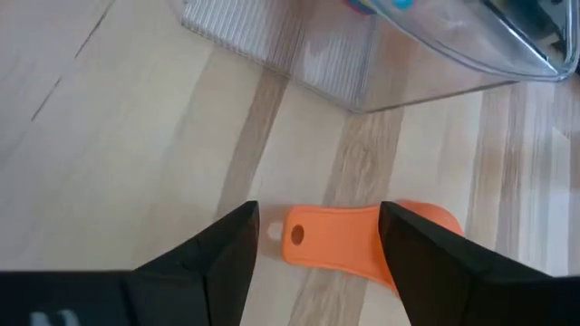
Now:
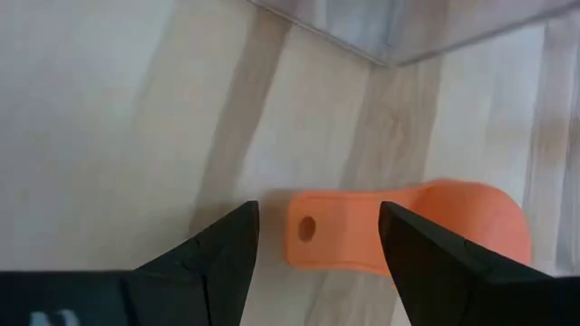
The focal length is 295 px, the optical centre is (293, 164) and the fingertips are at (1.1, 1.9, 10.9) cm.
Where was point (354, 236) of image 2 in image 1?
[333, 242]
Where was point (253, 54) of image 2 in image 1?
[260, 102]
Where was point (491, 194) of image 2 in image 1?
[437, 212]
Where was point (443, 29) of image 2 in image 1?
[404, 87]
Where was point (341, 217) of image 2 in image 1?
[324, 227]
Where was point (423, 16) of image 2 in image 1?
[388, 76]
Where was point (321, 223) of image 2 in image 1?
[308, 231]
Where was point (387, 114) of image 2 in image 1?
[359, 149]
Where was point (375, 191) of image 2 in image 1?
[350, 208]
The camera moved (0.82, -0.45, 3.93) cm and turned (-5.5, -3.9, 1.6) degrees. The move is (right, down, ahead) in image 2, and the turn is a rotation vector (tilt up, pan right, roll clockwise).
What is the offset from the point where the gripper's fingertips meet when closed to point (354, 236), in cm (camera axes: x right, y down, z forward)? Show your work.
In image 1: (333, 242)
Lens distortion: small
Without the rotation = (333, 242) rotated by (5.5, 3.9, -1.6) degrees = (354, 212)
Shift in y = 212 - 236 = -24 px
Pixels from centre = 212 - 164 = 48 px
Depth = (focal length · move down - pixels from centre · move ahead) / shift = (295 · (-0.45) - 48 · 3.93) / (-24) = (-132.75 - 188.64) / (-24) = -321.39 / (-24) = 13.4 cm
Right of the camera = (x - centre x) · depth / focal length = (354 - 293) · 13.4 / 295 = 2.8 cm
Down from the camera = (y - centre y) · depth / focal length = (236 - 164) · 13.4 / 295 = 3.3 cm
From the fingertips = (right, down, depth) - fingertips = (2.8, 3.3, 13.4) - (1.1, 1.9, 10.9) = (1.7, 1.4, 2.5) cm
Between the fingers? no
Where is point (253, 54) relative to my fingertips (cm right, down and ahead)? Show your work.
In image 1: (260, 102)
Lens distortion: small
Without the rotation = (260, 102) rotated by (5.5, 3.9, -1.6) degrees = (277, 73)
Shift in x = 277 - 253 = 24 px
Pixels from centre = 277 - 293 = -16 px
Depth = (focal length · move right - pixels from centre · move ahead) / shift = (295 · 0.82 - (-16) · 3.93) / 24 = (241.9 - (-62.88)) / 24 = 304.78 / 24 = 12.7 cm
Right of the camera = (x - centre x) · depth / focal length = (253 - 293) · 12.7 / 295 = -1.7 cm
Down from the camera = (y - centre y) · depth / focal length = (54 - 164) · 12.7 / 295 = -4.7 cm
From the fingertips = (right, down, depth) - fingertips = (-1.7, -4.7, 12.7) - (1.1, 1.9, 10.9) = (-2.8, -6.6, 1.8) cm
Between the fingers? no
